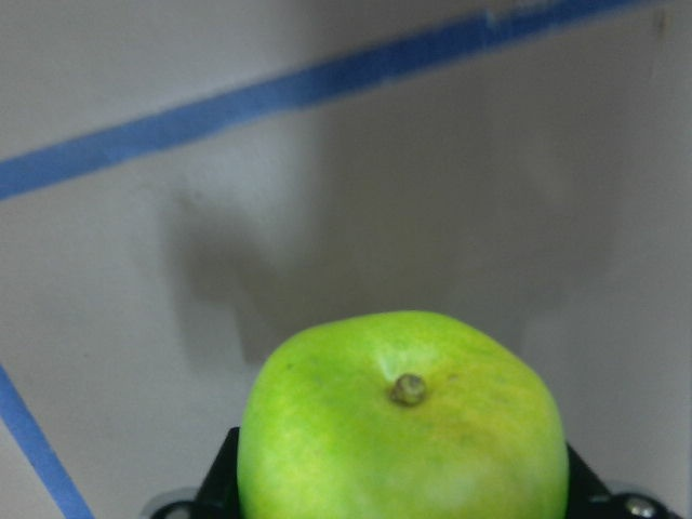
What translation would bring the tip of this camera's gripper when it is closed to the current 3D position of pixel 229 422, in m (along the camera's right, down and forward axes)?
(-0.055, 0.000, 0.019)

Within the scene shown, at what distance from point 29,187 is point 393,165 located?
0.105 meters

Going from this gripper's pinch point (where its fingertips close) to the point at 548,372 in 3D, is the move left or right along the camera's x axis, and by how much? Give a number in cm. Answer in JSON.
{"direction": "right", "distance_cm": 6.1}

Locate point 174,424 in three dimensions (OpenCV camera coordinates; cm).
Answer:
(-6.2, 5.8, 17.7)

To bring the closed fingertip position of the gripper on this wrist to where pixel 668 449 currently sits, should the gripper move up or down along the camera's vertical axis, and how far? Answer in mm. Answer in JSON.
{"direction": "down", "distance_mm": 20}

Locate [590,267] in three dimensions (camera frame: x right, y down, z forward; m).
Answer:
(0.082, 0.002, 0.170)

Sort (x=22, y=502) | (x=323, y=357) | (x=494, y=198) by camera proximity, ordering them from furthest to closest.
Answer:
(x=22, y=502)
(x=494, y=198)
(x=323, y=357)

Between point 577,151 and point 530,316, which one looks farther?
point 530,316

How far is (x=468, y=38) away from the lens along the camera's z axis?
0.458 feet

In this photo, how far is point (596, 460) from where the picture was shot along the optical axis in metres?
0.204

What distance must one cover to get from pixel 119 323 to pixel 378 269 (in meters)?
0.085

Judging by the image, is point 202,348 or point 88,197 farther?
point 202,348

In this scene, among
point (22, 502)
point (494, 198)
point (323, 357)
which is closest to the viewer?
point (323, 357)

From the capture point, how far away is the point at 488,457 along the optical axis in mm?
113

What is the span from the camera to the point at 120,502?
188 millimetres

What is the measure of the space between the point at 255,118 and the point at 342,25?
0.034 meters

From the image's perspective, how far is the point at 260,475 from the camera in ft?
0.384

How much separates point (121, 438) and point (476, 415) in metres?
0.126

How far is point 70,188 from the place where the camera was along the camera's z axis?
144mm

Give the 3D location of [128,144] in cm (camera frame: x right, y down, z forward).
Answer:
(-6.2, -3.3, 14.1)

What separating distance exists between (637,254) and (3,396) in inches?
8.59

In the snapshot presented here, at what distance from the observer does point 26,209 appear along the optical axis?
0.145m

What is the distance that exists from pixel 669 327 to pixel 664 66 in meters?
0.092

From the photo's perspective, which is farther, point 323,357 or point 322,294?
point 322,294

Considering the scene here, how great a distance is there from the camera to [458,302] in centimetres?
17.0

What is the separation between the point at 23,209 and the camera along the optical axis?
145mm

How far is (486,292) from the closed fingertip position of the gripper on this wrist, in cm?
5.9
